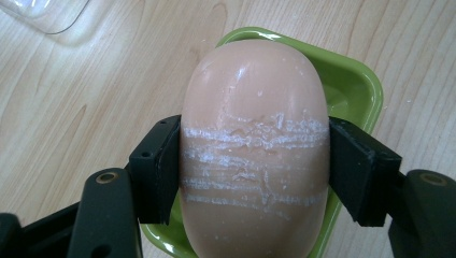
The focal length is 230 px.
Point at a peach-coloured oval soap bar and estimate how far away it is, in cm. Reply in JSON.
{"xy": [254, 175], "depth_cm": 7.2}
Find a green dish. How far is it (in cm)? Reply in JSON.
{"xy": [352, 86], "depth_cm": 12.2}
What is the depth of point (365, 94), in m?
0.12
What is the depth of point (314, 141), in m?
0.08
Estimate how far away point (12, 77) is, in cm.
19.4
